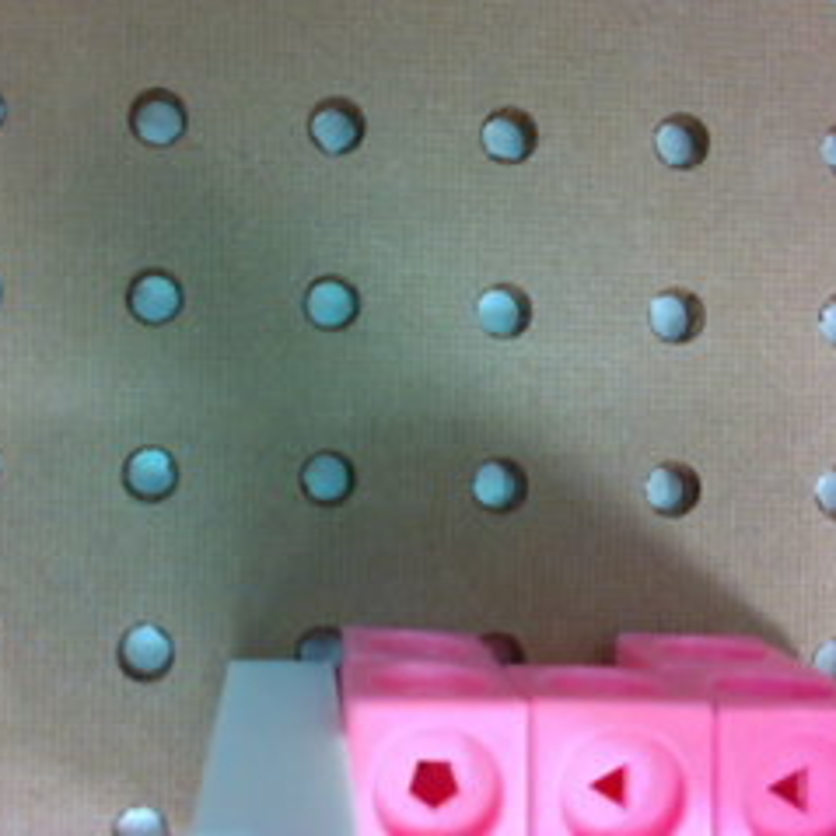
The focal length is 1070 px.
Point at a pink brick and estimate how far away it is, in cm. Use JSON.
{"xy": [620, 739], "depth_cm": 12.2}
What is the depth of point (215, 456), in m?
0.154
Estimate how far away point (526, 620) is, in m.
0.157
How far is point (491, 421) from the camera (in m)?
0.156
